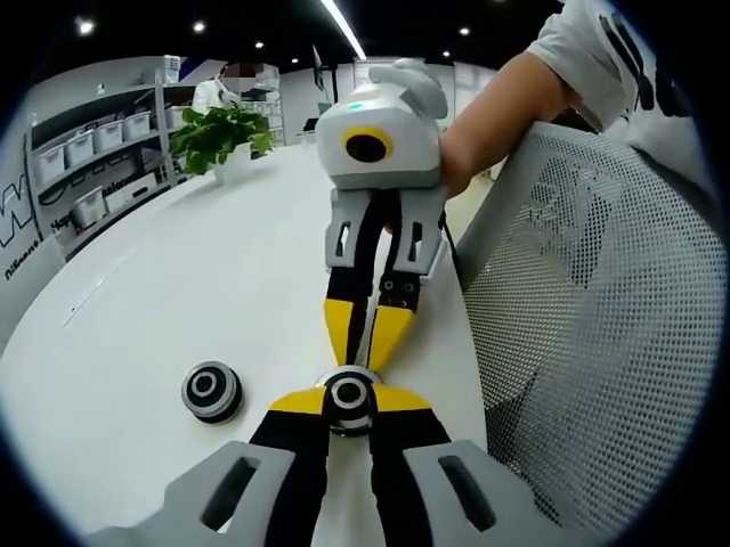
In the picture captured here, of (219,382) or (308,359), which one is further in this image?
(308,359)

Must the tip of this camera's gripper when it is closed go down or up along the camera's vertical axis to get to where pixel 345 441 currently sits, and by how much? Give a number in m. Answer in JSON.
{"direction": "down", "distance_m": 0.033}

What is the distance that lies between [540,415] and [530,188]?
198 millimetres

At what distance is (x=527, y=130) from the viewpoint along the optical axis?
175mm

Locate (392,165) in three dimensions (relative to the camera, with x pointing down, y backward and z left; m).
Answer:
(-0.066, -0.131, -0.021)

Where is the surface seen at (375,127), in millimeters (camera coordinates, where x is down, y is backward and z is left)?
(-78, -107, -9)

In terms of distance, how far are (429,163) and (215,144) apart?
0.74 meters

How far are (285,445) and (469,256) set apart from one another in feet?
0.83

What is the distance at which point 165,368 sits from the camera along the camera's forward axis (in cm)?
14.2

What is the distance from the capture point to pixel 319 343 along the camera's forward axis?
171 millimetres

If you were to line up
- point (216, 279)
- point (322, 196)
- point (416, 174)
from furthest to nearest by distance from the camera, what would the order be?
point (322, 196) > point (216, 279) > point (416, 174)

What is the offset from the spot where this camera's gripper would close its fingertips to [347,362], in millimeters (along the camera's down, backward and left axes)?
(-5, -30, 10)

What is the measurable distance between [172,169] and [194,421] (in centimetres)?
265.9

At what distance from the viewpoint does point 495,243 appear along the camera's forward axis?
219mm

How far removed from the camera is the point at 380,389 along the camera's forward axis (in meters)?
0.10

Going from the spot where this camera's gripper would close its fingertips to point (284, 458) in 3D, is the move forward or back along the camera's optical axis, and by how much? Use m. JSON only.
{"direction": "back", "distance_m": 0.064}

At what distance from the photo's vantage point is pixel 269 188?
0.54 m

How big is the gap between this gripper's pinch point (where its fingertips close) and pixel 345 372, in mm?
20

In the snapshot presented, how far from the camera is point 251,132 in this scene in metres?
0.61

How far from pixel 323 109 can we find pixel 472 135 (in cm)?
196.9

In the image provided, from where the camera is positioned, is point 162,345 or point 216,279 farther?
point 216,279

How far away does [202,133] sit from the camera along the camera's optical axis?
20.48 inches

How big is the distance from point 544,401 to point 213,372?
0.743 feet

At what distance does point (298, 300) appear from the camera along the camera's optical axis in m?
0.21

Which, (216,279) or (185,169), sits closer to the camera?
(216,279)

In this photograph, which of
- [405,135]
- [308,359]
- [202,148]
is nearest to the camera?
[405,135]

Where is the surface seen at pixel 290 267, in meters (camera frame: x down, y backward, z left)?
(-0.011, -0.254, 0.073)
